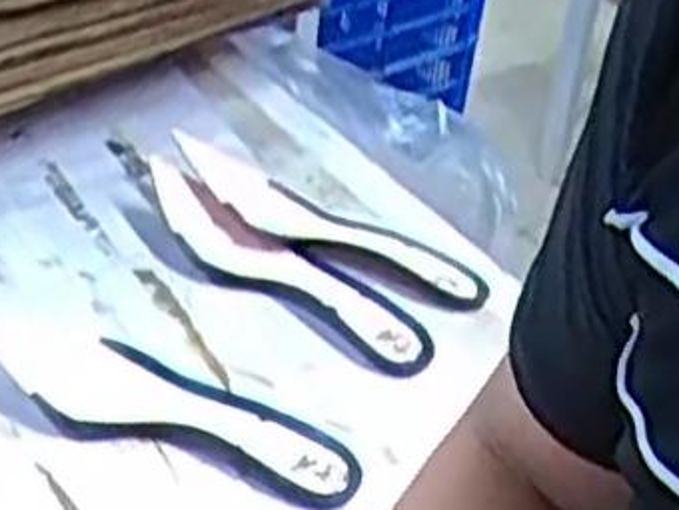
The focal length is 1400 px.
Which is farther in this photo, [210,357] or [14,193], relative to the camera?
[14,193]

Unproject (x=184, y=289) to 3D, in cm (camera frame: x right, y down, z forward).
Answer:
(-10.4, 2.3, 93.9)

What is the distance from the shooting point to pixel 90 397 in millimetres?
833

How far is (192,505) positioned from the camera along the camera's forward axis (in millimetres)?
801

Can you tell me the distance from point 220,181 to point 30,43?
0.170 meters

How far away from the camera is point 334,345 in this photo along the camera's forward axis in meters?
0.904

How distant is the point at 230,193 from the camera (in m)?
1.012

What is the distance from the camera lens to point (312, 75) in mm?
1400

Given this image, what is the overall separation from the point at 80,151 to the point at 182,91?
0.171m

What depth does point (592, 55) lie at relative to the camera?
251.5cm

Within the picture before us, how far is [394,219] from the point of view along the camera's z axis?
1.037 m

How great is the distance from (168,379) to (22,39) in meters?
0.297

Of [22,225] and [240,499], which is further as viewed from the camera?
[22,225]

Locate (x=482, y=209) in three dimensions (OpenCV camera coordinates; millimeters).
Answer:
(163, -53, 1601)

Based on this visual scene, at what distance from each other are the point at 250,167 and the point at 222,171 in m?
0.045

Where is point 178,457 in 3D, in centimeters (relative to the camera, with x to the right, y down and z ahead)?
(-9.5, 12.0, 82.9)

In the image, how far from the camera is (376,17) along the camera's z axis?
1.825 meters

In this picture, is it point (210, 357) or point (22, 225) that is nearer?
point (210, 357)

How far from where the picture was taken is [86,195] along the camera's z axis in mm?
1053

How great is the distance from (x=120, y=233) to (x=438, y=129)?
0.671 metres

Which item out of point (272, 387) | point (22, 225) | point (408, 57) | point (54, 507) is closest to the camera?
point (54, 507)

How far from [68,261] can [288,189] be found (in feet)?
0.599

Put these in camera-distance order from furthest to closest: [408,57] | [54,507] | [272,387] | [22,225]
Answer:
[408,57] > [22,225] > [272,387] > [54,507]
